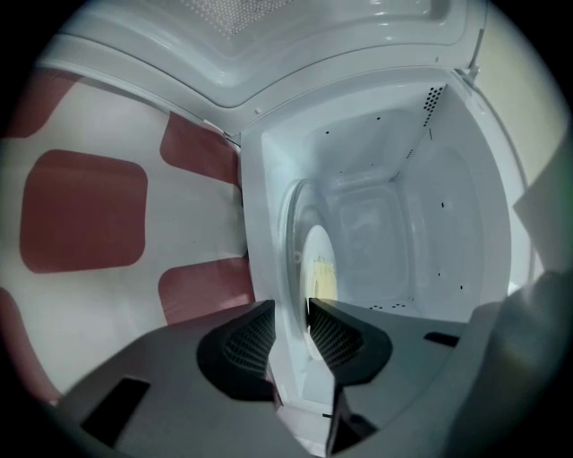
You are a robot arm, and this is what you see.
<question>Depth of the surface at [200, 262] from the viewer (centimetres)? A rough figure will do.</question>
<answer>9cm</answer>
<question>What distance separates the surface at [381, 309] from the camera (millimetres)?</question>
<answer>235mm</answer>
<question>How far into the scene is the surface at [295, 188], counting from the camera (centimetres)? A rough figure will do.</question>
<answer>16cm</answer>
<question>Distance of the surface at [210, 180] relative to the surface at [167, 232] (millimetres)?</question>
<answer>61mm</answer>
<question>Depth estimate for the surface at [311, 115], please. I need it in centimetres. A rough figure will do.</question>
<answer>9cm</answer>
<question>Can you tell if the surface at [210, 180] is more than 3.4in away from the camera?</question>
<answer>yes</answer>
